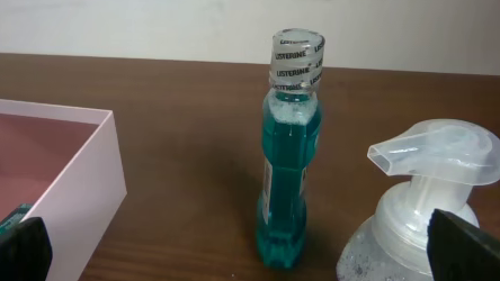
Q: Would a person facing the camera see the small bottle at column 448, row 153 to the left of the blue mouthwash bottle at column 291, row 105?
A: yes
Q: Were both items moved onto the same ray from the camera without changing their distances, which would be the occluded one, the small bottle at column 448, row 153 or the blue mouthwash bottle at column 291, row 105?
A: the blue mouthwash bottle
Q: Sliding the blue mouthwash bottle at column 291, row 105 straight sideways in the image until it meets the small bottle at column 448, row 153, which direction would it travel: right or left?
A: right
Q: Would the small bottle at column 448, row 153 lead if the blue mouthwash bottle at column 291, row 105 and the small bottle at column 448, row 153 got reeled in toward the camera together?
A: yes
